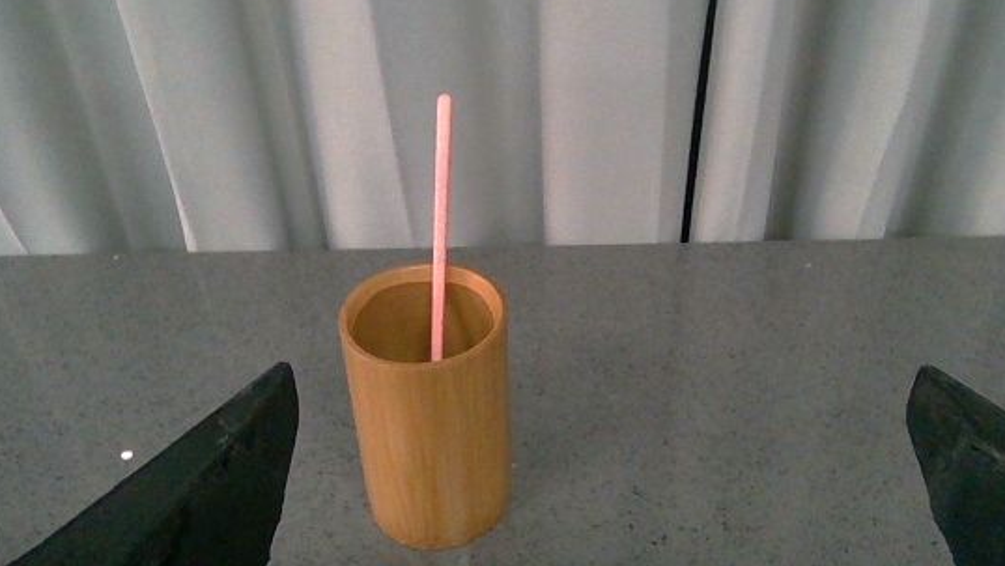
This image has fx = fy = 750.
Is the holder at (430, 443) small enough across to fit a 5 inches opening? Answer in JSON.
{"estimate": true}
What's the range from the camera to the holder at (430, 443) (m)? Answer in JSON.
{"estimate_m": 0.352}
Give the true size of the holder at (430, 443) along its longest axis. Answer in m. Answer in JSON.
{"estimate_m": 0.148}
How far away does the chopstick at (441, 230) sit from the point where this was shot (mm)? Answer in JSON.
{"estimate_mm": 394}
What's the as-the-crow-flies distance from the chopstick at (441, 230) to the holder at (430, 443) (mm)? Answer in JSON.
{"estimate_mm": 109}
